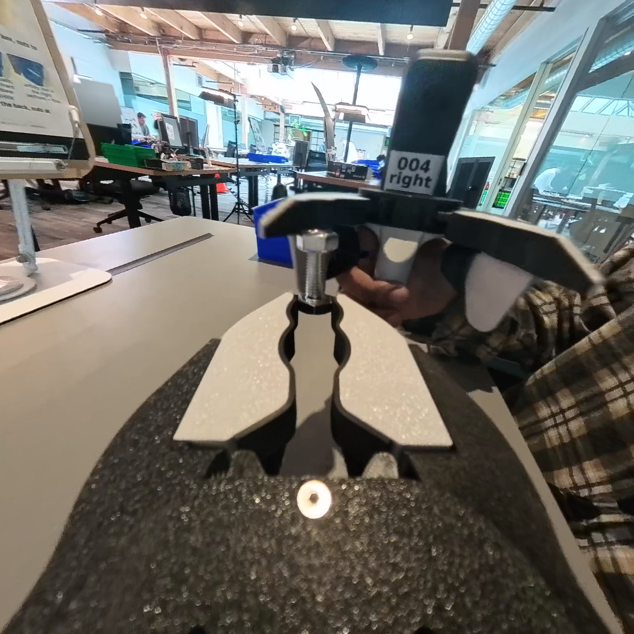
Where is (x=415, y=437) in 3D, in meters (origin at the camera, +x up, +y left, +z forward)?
(-0.029, -0.024, 0.065)

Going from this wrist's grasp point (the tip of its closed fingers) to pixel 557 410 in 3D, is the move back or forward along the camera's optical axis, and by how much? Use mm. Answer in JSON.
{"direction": "forward", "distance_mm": 136}

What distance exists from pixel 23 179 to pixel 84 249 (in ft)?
0.62

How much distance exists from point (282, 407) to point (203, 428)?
20 mm

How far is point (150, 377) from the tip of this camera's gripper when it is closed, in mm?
215

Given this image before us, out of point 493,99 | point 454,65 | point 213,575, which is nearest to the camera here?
point 213,575

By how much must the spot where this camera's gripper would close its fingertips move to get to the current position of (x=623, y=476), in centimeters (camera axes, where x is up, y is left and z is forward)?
(-13.6, -24.4, 6.8)

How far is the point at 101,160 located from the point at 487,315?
2.88m

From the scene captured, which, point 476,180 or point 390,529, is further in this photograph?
point 476,180

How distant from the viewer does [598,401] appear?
246mm

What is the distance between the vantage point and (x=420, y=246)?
0.19 meters

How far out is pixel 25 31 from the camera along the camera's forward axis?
12.34 inches

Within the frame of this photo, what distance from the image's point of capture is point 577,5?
10.014 ft

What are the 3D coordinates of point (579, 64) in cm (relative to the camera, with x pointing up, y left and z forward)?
(263.0, -273.0, 276.8)

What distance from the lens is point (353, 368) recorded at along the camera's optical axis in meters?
0.08

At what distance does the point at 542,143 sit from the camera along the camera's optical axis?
3138mm

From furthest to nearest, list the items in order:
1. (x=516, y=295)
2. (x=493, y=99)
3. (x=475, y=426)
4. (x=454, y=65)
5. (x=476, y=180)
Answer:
(x=493, y=99)
(x=476, y=180)
(x=454, y=65)
(x=516, y=295)
(x=475, y=426)

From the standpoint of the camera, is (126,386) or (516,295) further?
(126,386)

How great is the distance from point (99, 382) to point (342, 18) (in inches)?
187.39

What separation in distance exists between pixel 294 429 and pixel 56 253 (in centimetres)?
63.8

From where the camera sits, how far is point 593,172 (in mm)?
2671

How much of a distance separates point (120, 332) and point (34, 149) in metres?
0.25

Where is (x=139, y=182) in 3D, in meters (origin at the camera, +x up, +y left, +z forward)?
(1.275, 1.682, 2.521)

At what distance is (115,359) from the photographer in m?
0.28

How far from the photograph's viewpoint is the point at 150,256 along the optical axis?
526mm

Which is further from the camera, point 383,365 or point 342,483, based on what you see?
point 383,365

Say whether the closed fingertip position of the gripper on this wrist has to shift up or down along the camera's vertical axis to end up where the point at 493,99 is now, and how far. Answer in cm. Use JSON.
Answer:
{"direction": "up", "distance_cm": 395.9}
